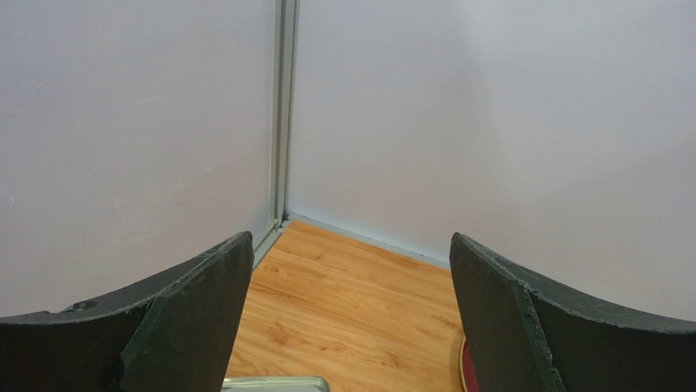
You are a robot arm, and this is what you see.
- relative depth the surface at (244,337) wrt the surface at (189,285) (cm): 45.8
- the surface at (115,157) depth estimate (cm): 36.8
- depth at the surface at (663,244) (cm): 60.7
- proximity winner the surface at (239,336) vs the surface at (151,287): surface at (151,287)
- measured depth of the surface at (601,289) (cm): 68.5
